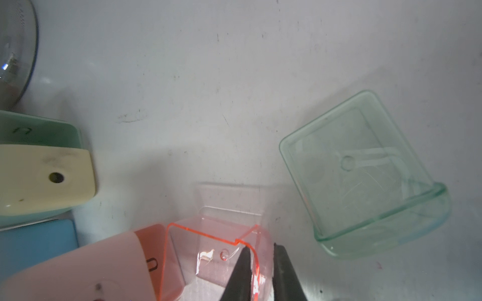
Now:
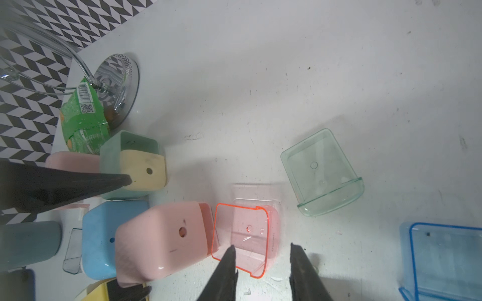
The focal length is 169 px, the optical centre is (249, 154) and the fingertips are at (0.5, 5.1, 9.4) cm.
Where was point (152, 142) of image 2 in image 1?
[66, 128]
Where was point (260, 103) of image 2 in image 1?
[235, 56]
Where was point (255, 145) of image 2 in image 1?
[232, 127]
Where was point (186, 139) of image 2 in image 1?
[120, 121]
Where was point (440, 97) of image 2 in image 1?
out of view
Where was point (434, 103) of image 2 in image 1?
out of view
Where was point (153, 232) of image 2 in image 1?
out of view
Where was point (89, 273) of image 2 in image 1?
out of view
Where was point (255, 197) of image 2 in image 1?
[236, 209]
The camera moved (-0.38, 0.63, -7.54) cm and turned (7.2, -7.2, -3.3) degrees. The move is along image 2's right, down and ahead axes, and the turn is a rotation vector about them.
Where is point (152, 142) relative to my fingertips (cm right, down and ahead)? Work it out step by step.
Match in image 1: (66, 128)
Lens distortion: small
Corrected for the turn = (66, 128) rotated by (-7.2, 7.2, 3.3) degrees = (110, 143)
Parallax in x = 110 - 152 = -42 px
Pixels from centre = 110 - 249 = -139 px
Depth = (focal length · move right - pixels from centre · move ahead) / parallax = (169 · (-0.38) - (-139) · (-7.54)) / (-42) = (-64.22 - 1048.06) / (-42) = -1112.28 / (-42) = 26.5 cm
Right of the camera = (x - centre x) · depth / focal length = (152 - 249) · 26.5 / 169 = -15.2 cm
Down from the camera = (y - centre y) · depth / focal length = (142 - 154) · 26.5 / 169 = -1.9 cm
From the fingertips = (right, down, depth) - fingertips = (-15.2, -1.9, 26.5) - (0.5, 5.1, 9.4) = (-15.7, -7.0, 17.1) cm
If I closed now, would that point be between the fingertips? no
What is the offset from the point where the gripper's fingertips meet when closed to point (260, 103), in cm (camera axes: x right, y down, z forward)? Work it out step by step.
Match in image 1: (235, 56)
Lens distortion: small
Corrected for the turn = (235, 56) rotated by (-7.2, 7.2, 3.3) degrees = (261, 83)
Parallax in y = 83 - 103 = -20 px
Pixels from centre = 83 - 154 = -71 px
Depth = (focal length · move down - pixels from centre · move ahead) / parallax = (169 · 0.63 - (-71) · (-7.54)) / (-20) = (106.47 - 535.34) / (-20) = -428.87 / (-20) = 21.4 cm
Right of the camera ≈ 1.4 cm
Down from the camera ≈ -6.1 cm
From the fingertips = (right, down, depth) - fingertips = (1.4, -6.1, 21.4) - (0.5, 5.1, 9.4) = (0.9, -11.2, 12.0) cm
If I closed now, would that point be between the fingertips? no
